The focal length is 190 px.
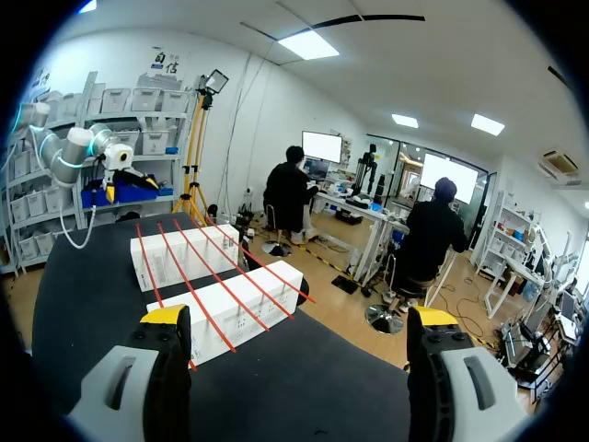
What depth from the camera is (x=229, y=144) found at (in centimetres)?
245.8

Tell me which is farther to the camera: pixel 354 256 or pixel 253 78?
pixel 253 78

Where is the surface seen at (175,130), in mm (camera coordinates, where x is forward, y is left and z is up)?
(1713, 1440, 1104)

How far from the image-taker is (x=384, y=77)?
2081 millimetres

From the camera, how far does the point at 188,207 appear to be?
194.0cm

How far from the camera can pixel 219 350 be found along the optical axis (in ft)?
0.823

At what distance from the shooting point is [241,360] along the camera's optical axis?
0.260 meters

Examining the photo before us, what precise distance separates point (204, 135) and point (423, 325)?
106.83 inches

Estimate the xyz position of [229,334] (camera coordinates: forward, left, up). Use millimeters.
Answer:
(258, 111, -173)

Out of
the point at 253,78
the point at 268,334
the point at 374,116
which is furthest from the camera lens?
the point at 374,116

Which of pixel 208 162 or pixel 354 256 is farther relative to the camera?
pixel 208 162

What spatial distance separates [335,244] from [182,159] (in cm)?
223.7

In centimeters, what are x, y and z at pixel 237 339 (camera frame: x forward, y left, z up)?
(27.9, 10.5, -19.4)

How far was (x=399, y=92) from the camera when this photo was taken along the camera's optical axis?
7.716 feet

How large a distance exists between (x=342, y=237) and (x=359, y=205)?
138.8 centimetres

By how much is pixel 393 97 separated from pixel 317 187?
8.262 ft

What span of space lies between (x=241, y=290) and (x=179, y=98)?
6.502 feet

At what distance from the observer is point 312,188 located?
78.07 inches

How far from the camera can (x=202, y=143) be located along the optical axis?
2.134 metres

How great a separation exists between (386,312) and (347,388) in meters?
1.460

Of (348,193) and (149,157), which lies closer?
(149,157)

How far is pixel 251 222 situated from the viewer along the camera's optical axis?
290.1 cm

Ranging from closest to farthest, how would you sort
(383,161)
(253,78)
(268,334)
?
1. (268,334)
2. (253,78)
3. (383,161)
